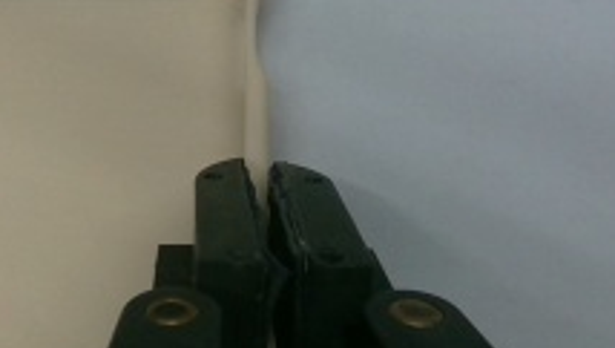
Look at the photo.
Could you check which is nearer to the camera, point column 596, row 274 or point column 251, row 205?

Point column 251, row 205 is nearer the lens.

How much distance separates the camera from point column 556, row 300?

I'd estimate 11.7cm.

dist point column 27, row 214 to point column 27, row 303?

Around 1.4cm.

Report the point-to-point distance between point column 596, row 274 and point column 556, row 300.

0.9cm

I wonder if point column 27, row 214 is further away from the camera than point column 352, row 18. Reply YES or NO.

NO

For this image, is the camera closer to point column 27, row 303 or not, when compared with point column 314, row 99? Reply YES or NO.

YES

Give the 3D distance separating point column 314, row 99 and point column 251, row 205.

Just about 4.4cm.

